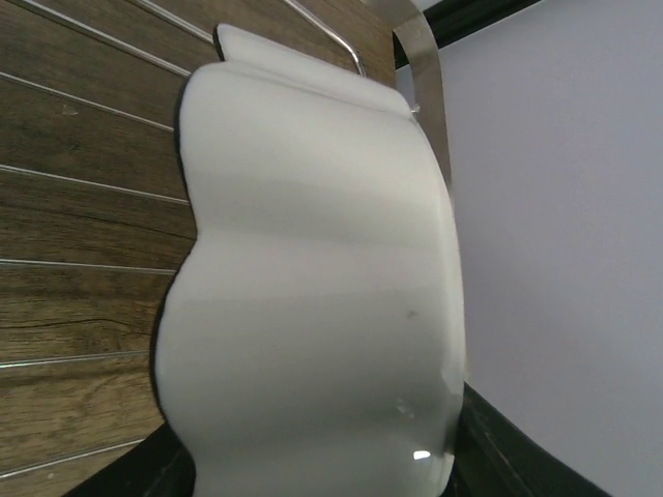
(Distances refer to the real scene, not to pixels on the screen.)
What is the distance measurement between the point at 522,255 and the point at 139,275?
0.300m

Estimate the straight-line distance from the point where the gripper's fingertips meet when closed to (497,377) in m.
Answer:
0.303

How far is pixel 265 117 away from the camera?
6.3 cm

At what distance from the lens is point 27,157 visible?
15.1 cm

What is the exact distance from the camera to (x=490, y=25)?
0.381 m

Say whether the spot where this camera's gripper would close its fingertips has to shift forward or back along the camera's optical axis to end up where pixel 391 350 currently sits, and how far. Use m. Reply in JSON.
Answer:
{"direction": "back", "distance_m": 0.033}

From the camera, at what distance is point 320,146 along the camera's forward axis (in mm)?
65

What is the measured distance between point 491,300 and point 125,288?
11.75 inches

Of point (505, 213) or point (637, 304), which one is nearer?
point (637, 304)

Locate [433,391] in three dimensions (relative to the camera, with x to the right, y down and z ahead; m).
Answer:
(0.017, 0.023, 0.065)

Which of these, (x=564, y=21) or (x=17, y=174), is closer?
(x=17, y=174)

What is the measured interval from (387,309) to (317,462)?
0.085 feet

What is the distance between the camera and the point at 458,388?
6.6 cm

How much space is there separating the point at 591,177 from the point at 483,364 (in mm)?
179

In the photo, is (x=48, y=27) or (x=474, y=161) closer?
(x=48, y=27)

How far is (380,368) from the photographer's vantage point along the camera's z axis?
0.062m

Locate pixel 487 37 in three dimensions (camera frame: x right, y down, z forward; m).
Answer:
(0.151, -0.201, 0.382)

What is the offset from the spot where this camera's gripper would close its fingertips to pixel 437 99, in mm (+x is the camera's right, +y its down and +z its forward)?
(43, -95, 70)

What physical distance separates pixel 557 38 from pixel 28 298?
410 mm

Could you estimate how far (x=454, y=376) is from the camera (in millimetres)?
66

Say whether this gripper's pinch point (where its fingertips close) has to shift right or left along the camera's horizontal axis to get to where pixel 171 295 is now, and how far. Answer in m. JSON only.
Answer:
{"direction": "left", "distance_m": 0.023}

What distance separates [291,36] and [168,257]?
179mm

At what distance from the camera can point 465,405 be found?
6.8cm

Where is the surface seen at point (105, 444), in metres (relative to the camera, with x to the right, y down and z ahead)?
(-0.088, 0.077, 0.158)

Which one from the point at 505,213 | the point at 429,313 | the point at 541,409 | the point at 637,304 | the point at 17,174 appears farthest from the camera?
the point at 505,213

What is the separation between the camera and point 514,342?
1.125ft

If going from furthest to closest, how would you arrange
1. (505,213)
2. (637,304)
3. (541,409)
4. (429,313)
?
(505,213), (541,409), (637,304), (429,313)
